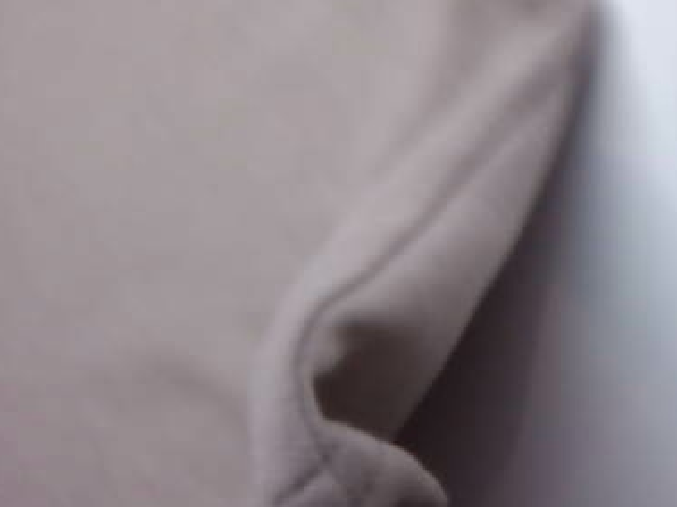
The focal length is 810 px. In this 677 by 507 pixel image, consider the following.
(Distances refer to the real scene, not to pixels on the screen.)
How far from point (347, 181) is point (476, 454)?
6.1 centimetres

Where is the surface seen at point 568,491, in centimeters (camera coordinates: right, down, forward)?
(3.7, 3.8, 13.0)

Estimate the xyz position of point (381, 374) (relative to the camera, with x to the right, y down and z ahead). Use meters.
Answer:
(0.007, 0.019, 0.133)

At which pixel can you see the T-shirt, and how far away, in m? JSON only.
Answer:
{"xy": [115, 127], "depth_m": 0.258}

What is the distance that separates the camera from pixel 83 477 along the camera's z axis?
0.869 feet

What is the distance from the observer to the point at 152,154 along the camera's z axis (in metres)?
0.239

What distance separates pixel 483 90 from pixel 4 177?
0.803 ft

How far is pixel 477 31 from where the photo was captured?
139 millimetres

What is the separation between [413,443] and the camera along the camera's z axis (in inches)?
6.10

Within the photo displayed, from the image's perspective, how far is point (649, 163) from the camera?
0.118 m

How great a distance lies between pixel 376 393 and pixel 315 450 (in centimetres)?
4.0

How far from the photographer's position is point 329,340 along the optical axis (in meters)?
0.125

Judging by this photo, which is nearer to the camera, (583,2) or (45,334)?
(583,2)

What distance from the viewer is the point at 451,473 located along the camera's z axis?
149 millimetres

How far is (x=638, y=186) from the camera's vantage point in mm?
119

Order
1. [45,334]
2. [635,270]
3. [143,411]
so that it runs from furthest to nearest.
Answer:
[45,334] > [143,411] > [635,270]

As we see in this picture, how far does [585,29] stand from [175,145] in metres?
0.134

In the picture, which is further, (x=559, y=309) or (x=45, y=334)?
(x=45, y=334)
